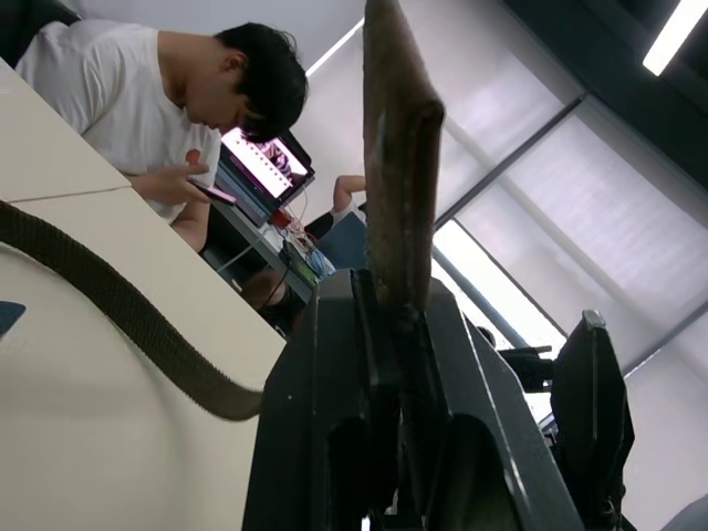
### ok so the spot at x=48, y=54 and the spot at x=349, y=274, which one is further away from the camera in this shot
The spot at x=48, y=54.

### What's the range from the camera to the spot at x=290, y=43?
95.1 centimeters.

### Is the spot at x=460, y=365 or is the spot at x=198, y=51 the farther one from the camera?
The spot at x=198, y=51.

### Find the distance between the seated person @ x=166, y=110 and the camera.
95.1 centimeters.

